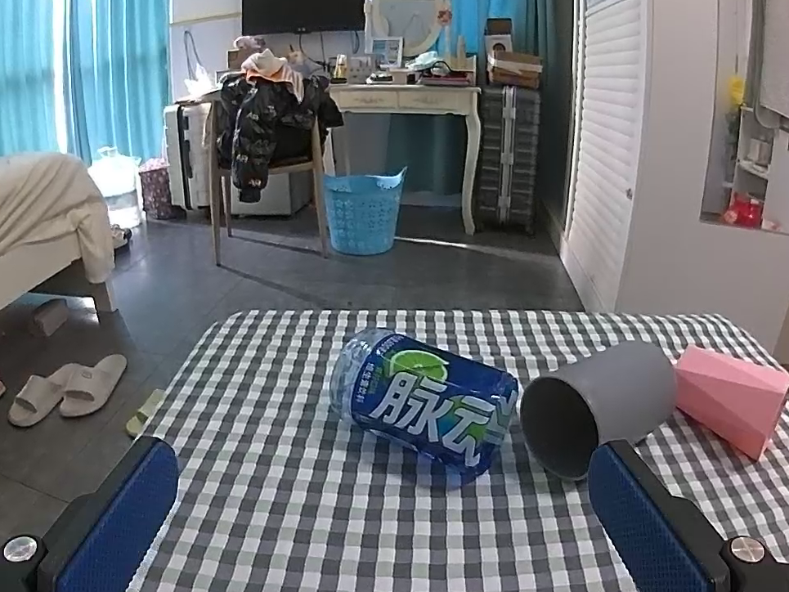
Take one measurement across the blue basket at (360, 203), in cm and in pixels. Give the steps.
True size: about 30.3 cm
Edges: (326, 217), (397, 211)
Size in the image = sqrt((397 - 326)^2 + (217 - 211)^2) = 71 px
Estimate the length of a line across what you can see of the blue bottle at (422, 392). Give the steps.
True size: about 6.3 cm
Edges: (404, 444), (438, 349)
Size in the image = sqrt((438 - 404)^2 + (444 - 349)^2) = 101 px
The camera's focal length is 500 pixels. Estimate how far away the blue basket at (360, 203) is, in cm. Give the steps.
Distance = focal length * true size / size in the image = 500 * 30.3 / 71 = 213.4 cm
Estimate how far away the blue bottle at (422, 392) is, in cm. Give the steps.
Distance = focal length * true size / size in the image = 500 * 6.3 / 101 = 31.2 cm
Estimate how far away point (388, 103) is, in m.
2.251
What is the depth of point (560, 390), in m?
0.320
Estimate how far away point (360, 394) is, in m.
0.315
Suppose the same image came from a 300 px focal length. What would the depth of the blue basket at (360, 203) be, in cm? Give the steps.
Distance = focal length * true size / size in the image = 300 * 30.3 / 71 = 128.0 cm
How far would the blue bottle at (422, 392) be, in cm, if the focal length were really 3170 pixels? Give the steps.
Distance = focal length * true size / size in the image = 3170 * 6.3 / 101 = 197.7 cm
